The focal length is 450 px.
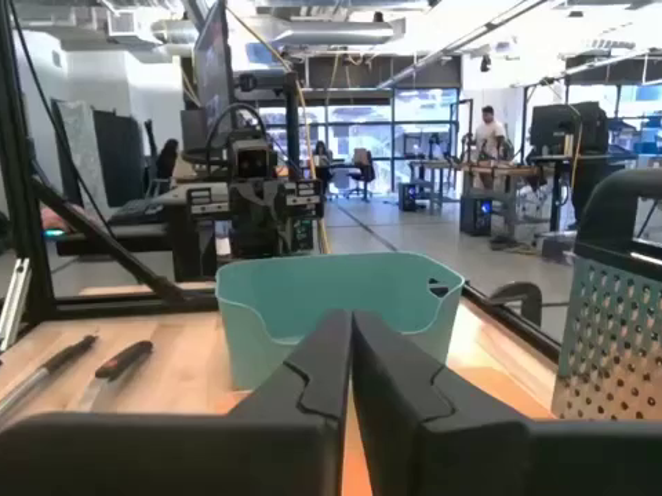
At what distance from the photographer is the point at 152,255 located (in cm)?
125.0

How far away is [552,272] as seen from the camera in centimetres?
364.6

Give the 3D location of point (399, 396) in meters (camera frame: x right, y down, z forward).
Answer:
(0.010, 0.022, 0.066)

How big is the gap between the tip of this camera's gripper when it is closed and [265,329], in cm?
33.2

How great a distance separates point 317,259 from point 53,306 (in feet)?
1.591

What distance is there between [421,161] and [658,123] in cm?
247.4

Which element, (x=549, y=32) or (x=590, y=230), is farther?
(x=549, y=32)

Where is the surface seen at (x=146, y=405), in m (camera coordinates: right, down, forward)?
(-0.204, 0.175, 0.482)

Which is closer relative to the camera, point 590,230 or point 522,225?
point 590,230

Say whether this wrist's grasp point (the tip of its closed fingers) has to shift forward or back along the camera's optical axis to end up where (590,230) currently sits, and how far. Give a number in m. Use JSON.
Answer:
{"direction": "forward", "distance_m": 0.269}

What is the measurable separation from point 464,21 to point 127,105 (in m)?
4.061

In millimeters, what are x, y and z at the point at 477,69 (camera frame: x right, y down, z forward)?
(1800, -2195, 5567)

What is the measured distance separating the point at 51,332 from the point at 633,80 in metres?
6.352

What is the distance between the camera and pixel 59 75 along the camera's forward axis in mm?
4858

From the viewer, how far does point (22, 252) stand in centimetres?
69.7

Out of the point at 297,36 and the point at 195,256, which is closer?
the point at 195,256

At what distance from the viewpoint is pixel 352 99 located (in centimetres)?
556.3

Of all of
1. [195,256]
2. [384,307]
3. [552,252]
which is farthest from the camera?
[552,252]

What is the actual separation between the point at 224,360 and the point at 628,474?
1.946ft

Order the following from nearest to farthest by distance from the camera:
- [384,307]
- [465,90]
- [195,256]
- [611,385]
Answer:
[611,385] < [384,307] < [195,256] < [465,90]

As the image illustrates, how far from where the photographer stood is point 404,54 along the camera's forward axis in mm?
5549

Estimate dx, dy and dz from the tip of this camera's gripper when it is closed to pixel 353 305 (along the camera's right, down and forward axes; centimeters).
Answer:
(2.4, 5.9, 50.2)

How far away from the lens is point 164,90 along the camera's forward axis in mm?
5254

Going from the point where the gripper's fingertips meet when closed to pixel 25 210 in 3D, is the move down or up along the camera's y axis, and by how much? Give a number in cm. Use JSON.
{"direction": "up", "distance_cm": 8.0}

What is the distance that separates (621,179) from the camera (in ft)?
1.171

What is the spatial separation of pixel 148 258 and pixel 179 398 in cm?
84.0

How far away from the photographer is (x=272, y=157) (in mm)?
617
